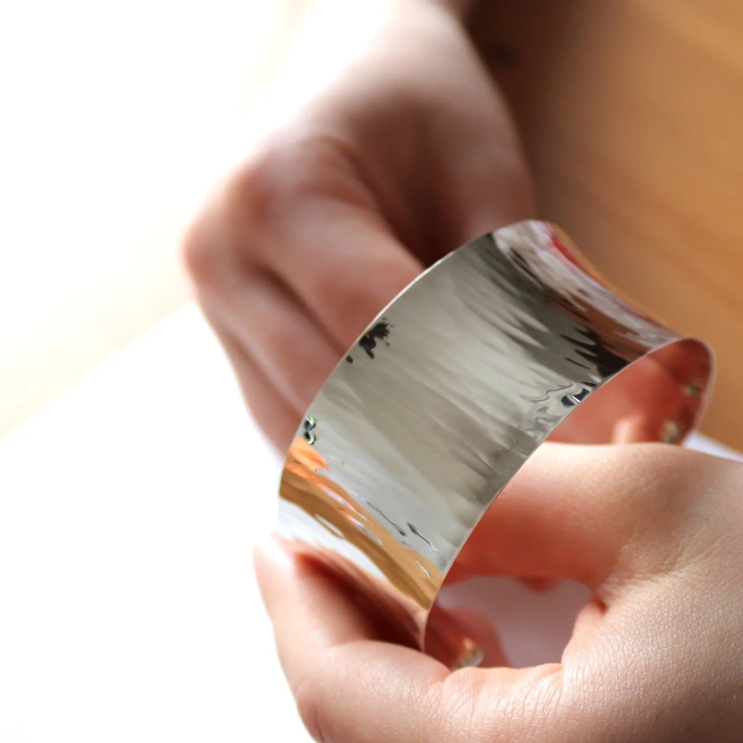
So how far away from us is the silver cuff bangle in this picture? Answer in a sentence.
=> That's 21.8 cm.
